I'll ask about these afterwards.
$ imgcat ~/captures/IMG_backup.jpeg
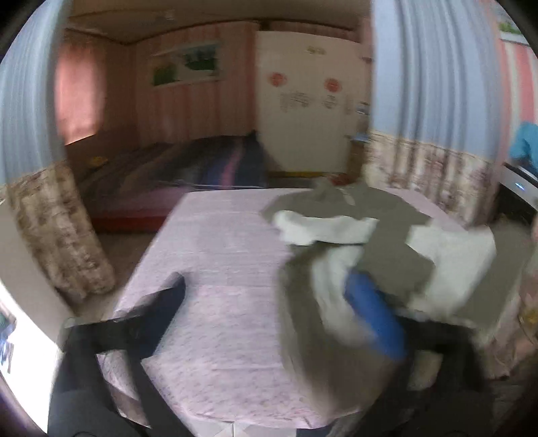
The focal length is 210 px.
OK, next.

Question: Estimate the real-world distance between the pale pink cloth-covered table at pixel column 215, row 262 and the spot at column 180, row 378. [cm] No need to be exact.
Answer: 26 cm

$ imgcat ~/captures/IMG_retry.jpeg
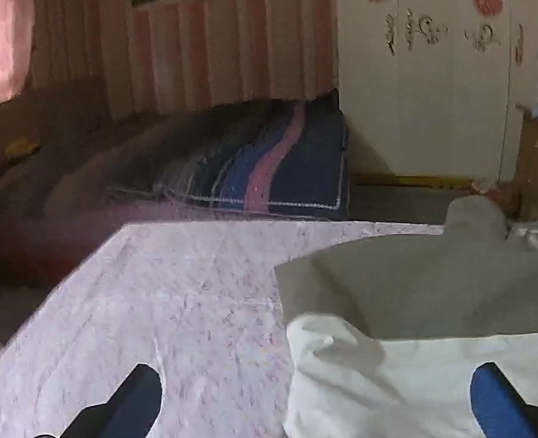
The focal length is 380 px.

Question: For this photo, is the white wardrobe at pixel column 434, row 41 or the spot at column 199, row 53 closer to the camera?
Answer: The white wardrobe at pixel column 434, row 41

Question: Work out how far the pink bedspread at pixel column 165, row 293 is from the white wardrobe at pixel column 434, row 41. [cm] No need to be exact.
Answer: 245 cm

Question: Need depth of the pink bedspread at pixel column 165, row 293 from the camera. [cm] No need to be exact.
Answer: 39 cm

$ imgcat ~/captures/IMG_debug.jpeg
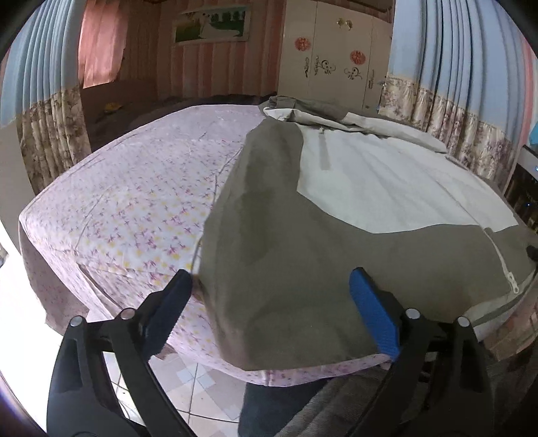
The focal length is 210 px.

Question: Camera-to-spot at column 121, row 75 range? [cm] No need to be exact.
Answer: 189 cm

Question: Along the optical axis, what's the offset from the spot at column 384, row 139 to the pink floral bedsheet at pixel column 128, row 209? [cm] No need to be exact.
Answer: -22 cm

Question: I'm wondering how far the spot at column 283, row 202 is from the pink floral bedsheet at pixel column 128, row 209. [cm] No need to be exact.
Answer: 14 cm

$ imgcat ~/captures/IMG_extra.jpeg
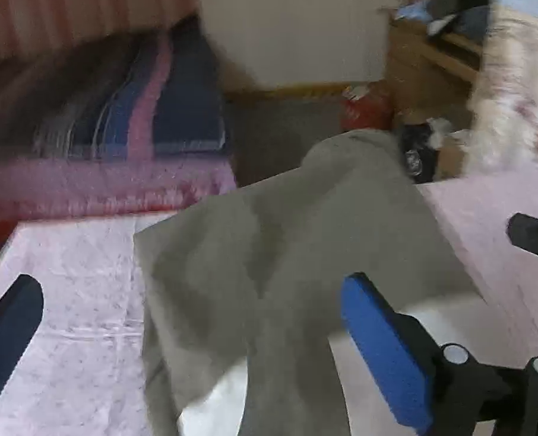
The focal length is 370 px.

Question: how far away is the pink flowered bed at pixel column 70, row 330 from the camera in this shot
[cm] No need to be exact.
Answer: 31 cm

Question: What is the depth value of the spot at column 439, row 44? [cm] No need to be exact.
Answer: 144 cm

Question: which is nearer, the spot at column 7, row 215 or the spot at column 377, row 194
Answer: The spot at column 377, row 194

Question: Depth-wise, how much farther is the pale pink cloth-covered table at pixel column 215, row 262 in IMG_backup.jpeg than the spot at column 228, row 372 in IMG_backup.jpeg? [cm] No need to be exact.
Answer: 21 cm

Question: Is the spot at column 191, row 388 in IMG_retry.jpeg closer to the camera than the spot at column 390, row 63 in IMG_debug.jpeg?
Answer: Yes

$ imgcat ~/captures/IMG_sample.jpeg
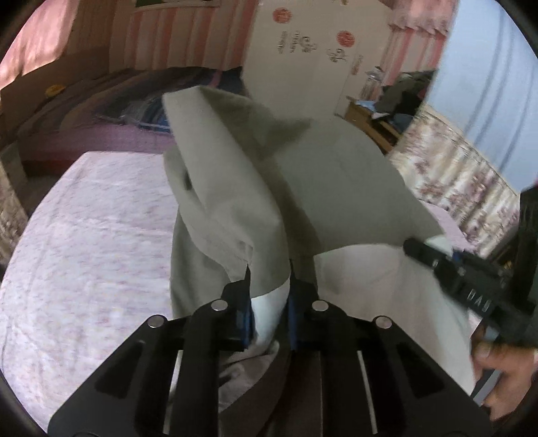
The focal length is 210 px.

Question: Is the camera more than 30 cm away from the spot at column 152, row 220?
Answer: No

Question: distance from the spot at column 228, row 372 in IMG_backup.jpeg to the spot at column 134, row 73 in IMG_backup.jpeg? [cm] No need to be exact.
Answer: 412 cm

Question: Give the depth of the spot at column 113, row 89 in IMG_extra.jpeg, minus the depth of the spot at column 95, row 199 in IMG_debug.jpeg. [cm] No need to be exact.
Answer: 123 cm

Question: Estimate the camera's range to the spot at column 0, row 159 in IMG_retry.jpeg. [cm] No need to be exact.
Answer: 207 cm

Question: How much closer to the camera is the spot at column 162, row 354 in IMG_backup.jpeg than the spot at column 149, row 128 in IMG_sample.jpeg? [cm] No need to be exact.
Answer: 66 cm

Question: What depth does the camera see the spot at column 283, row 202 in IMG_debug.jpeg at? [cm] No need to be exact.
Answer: 16 cm

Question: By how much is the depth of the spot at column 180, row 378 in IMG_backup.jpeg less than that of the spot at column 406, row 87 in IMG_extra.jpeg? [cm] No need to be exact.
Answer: 161 cm

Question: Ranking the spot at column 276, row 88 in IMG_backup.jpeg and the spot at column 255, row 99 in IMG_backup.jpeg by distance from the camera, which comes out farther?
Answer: The spot at column 255, row 99 in IMG_backup.jpeg

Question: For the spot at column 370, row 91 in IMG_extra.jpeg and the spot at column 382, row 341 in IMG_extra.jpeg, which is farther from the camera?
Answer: The spot at column 370, row 91 in IMG_extra.jpeg

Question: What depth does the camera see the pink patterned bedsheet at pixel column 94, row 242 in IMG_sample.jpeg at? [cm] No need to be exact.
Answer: 19 cm

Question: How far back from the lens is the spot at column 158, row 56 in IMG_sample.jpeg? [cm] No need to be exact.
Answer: 194 cm

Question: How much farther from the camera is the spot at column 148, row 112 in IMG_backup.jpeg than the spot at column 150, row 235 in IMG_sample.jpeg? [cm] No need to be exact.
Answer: 258 cm

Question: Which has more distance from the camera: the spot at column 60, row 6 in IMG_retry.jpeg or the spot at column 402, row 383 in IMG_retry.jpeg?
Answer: The spot at column 60, row 6 in IMG_retry.jpeg

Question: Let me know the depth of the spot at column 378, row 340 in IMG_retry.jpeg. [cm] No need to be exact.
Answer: 27 cm

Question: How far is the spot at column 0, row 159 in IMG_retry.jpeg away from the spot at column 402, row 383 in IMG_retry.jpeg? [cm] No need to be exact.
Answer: 271 cm

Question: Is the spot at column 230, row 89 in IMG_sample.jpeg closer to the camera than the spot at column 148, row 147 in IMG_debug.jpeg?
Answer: No

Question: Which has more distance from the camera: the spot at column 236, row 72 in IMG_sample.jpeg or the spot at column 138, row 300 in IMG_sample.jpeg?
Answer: The spot at column 236, row 72 in IMG_sample.jpeg

